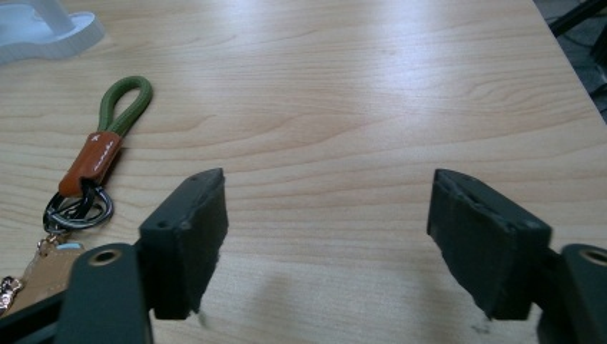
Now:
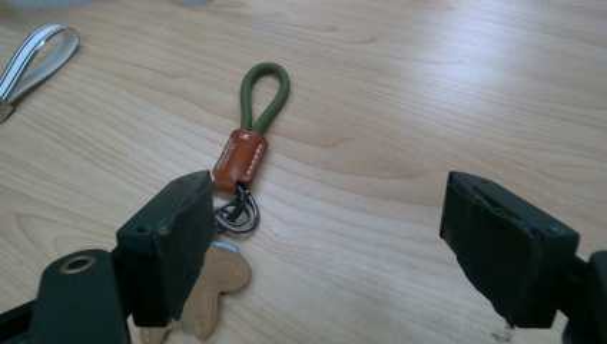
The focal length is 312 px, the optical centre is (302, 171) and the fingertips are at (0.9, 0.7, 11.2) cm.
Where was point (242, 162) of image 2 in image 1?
[90, 160]
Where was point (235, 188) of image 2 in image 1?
[80, 186]
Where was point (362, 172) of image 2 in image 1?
[224, 139]
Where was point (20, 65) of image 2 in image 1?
out of view
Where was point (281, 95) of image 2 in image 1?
[141, 99]
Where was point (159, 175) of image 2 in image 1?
[10, 204]
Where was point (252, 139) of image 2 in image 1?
[103, 138]
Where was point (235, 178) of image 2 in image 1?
[80, 176]
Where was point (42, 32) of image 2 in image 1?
out of view
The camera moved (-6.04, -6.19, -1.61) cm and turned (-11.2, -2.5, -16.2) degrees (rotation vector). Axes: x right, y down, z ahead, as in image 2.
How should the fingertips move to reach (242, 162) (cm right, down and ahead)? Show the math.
In image 1: (90, 160)
Lens distortion: small
Without the rotation = (90, 160) rotated by (11.2, 2.5, 16.2) degrees = (121, 41)
Shift in x = 121 − 242 = -121 px
Pixels from centre = 121 − 302 = -181 px
Depth = (focal length × move right − pixels from centre × move ahead) / shift = (312 × (-6.04) − (-181) × (-1.61)) / (-121) = (-1884.48 − 291.41) / (-121) = -2175.89 / (-121) = 18.0 cm
Right of the camera = (x − centre x) × depth / focal length = (242 − 302) × 18.0 / 312 = -3.5 cm
Down from the camera = (y − centre y) × depth / focal length = (162 − 171) × 18.0 / 312 = -0.5 cm
Offset = (right, down, depth) − fingertips = (-3.5, -0.5, 18.0) − (0.9, 0.7, 11.2) = (-4.4, -1.2, 6.8) cm
Between the fingers? no
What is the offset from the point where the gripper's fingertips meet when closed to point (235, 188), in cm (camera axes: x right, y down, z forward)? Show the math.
In image 1: (80, 186)
Lens distortion: small
Without the rotation = (80, 186) rotated by (11.2, 2.5, 16.2) degrees = (107, 65)
Shift in x = 107 − 235 = -128 px
Pixels from centre = 107 − 302 = -195 px
Depth = (focal length × move right − pixels from centre × move ahead) / shift = (312 × (-6.04) − (-195) × (-1.61)) / (-128) = (-1884.48 − 313.95) / (-128) = -2198.43 / (-128) = 17.2 cm
Right of the camera = (x − centre x) × depth / focal length = (235 − 302) × 17.2 / 312 = -3.7 cm
Down from the camera = (y − centre y) × depth / focal length = (188 − 171) × 17.2 / 312 = 0.9 cm
Offset = (right, down, depth) − fingertips = (-3.7, 0.9, 17.2) − (0.9, 0.7, 11.2) = (-4.6, 0.2, 6.0) cm
Between the fingers? no
